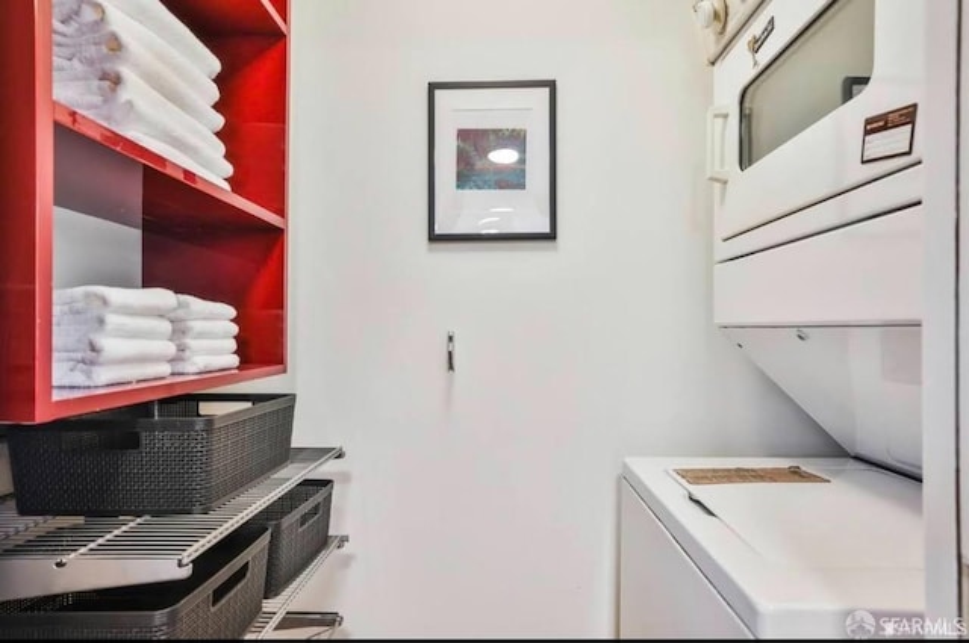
> How far away does the framed picture sit from the point where this was shot?
A. 11.8 feet
B. 6.8 feet
B.
> Which has more distance from the camera: the spot at (85, 366) or the spot at (647, 182)?
A. the spot at (85, 366)
B. the spot at (647, 182)
B.
> Find out if the stack of white towels seen at (137, 335) is farther than 5 feet from the camera
A. No
B. Yes
A.
